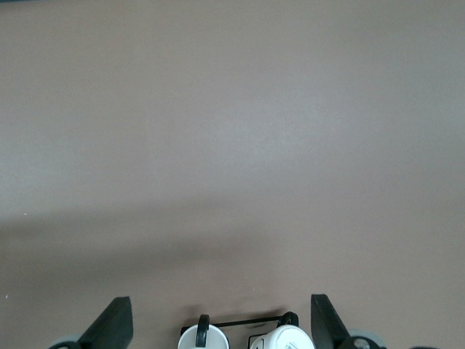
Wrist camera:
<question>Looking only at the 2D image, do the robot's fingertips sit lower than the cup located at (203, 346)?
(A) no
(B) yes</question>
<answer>(A) no</answer>
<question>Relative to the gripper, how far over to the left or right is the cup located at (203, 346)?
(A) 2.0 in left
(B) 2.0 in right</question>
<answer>(A) 2.0 in left</answer>
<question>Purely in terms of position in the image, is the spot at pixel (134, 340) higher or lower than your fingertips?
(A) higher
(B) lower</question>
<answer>(B) lower</answer>
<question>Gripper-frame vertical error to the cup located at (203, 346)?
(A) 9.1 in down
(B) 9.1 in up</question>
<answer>(A) 9.1 in down</answer>
